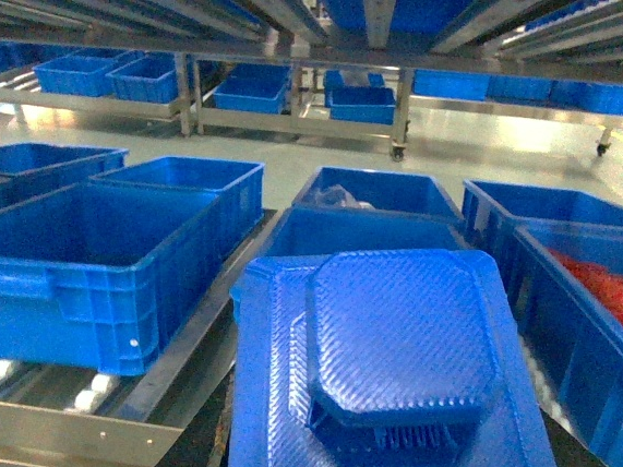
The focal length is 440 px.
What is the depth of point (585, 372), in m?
0.547
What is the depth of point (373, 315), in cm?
6.4
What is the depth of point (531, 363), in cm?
69.1
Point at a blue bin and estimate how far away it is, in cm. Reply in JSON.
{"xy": [385, 404], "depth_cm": 5.7}
